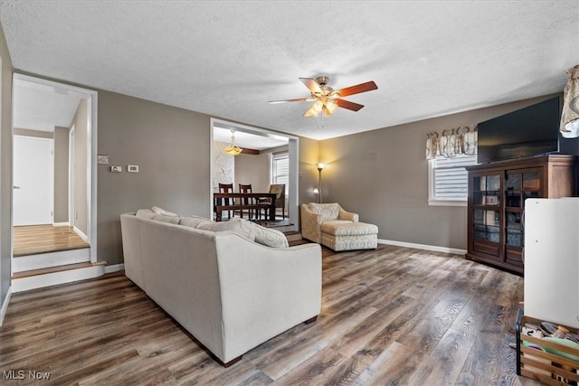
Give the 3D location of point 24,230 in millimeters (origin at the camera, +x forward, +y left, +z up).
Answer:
(4961, 5250, -736)

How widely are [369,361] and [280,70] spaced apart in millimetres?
2803

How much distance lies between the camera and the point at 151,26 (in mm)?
2090

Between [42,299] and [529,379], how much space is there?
3939mm

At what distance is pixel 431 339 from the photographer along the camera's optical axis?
1.80m

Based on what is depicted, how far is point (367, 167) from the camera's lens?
545 cm

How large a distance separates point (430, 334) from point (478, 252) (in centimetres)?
264

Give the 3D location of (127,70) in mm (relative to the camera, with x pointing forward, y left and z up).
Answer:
(2812, 1826, 1384)

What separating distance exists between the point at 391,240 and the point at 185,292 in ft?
14.4

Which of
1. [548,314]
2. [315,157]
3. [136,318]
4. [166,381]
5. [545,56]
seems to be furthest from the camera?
[315,157]

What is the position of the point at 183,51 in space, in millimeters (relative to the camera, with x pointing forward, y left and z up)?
(2449, 1041, 1391)

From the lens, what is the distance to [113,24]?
6.78ft

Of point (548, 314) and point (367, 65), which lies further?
point (367, 65)

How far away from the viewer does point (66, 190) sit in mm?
5688

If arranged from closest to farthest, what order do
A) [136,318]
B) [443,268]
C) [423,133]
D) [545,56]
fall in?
[136,318]
[545,56]
[443,268]
[423,133]

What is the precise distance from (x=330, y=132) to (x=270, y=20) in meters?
3.76

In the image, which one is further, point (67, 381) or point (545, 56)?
point (545, 56)

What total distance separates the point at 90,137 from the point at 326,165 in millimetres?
4650

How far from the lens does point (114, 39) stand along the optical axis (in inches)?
89.0

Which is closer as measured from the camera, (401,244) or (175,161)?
(175,161)

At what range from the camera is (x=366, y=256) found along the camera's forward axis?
13.8ft

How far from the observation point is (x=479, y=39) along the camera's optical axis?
224cm

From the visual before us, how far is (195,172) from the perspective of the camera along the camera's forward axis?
421 cm
